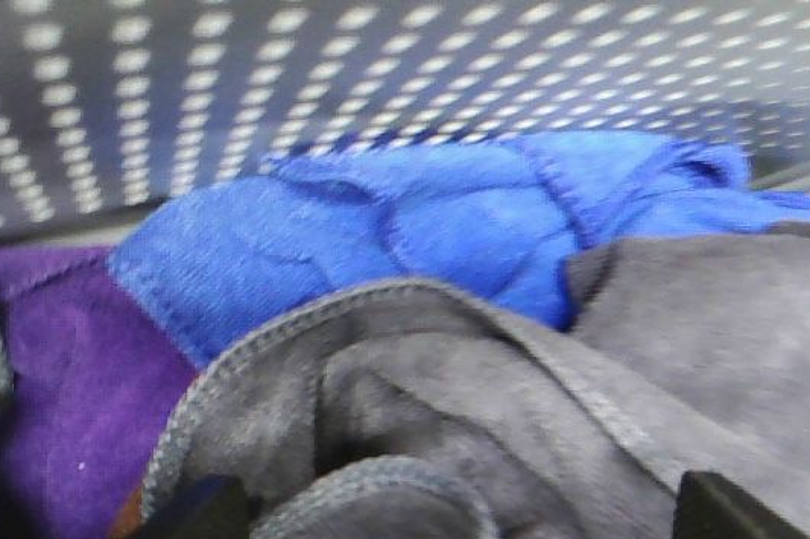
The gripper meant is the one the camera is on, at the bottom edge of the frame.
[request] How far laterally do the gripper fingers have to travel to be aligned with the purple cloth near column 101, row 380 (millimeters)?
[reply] left 84 millimeters
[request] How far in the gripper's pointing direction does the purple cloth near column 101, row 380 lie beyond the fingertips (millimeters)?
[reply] approximately 63 millimeters
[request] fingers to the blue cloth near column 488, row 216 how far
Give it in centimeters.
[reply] approximately 9.6 centimeters
